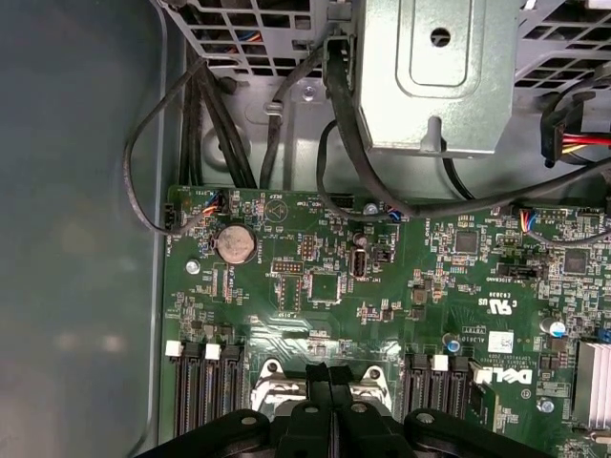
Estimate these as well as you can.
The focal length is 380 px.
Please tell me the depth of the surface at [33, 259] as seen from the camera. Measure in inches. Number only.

4.6

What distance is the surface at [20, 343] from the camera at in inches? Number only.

4.4

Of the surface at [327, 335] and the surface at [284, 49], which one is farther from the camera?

surface at [327, 335]

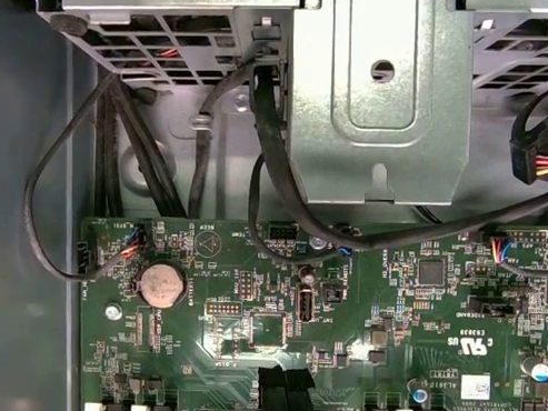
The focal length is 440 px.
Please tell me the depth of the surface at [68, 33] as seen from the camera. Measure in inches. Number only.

5.3

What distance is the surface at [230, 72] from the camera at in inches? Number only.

7.3

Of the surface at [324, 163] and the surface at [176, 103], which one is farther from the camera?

surface at [176, 103]

